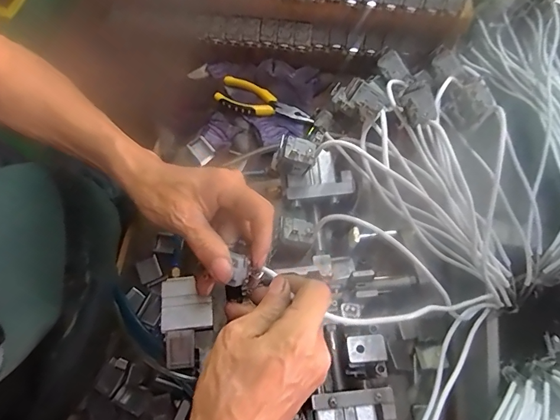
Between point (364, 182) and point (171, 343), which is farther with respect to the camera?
point (364, 182)

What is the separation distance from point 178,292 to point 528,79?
0.52m

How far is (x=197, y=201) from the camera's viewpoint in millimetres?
317

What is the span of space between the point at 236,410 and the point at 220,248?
115 millimetres

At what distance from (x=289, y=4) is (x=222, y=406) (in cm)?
46.4

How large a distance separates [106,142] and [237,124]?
24.5 centimetres

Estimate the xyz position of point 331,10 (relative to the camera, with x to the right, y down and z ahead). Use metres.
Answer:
(0.064, -0.248, 0.506)

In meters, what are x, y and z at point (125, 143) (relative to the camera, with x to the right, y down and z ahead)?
(-0.130, -0.057, 0.343)

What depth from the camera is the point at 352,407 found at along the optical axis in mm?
347

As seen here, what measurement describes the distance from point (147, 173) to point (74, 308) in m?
0.15

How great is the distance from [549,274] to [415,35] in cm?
33.2

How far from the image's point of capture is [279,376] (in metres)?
0.24

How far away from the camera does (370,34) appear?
532mm

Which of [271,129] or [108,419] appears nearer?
[108,419]

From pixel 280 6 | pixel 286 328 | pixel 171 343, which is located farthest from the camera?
pixel 280 6

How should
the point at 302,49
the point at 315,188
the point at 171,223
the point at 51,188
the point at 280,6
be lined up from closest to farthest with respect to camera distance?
the point at 171,223
the point at 51,188
the point at 315,188
the point at 280,6
the point at 302,49

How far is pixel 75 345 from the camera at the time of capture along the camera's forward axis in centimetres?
37.9

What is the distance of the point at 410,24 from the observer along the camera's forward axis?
50.4cm

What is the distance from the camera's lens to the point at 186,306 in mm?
406

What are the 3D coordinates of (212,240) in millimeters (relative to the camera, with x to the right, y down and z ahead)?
(-51, 23, 306)

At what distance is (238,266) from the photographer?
0.31 meters

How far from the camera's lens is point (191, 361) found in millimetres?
386
